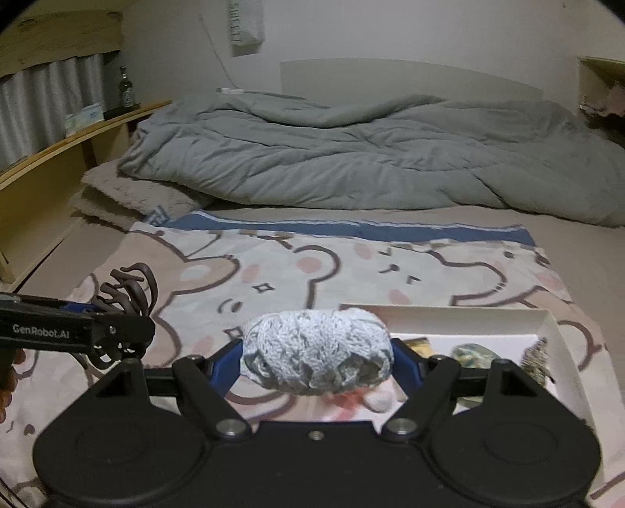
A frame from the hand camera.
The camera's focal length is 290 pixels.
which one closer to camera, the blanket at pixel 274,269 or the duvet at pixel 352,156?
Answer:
The blanket.
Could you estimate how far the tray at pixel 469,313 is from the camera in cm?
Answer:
About 35.0cm.
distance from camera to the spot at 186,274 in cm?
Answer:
About 51.9cm.
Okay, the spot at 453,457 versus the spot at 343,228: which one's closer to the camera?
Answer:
The spot at 453,457.
